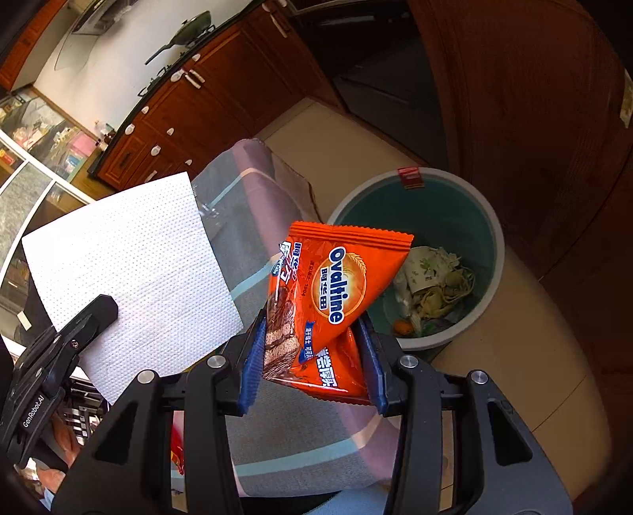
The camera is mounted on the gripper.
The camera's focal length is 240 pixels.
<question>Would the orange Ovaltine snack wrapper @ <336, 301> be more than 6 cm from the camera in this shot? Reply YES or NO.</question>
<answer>YES</answer>
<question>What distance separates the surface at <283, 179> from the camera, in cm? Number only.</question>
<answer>54.7</answer>
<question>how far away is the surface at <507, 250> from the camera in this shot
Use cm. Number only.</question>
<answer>54.3</answer>
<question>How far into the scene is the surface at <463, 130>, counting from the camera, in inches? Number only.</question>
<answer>15.0</answer>
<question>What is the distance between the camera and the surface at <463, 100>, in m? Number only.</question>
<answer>0.311</answer>
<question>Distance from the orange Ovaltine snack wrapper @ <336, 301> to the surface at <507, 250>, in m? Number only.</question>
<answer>0.708</answer>
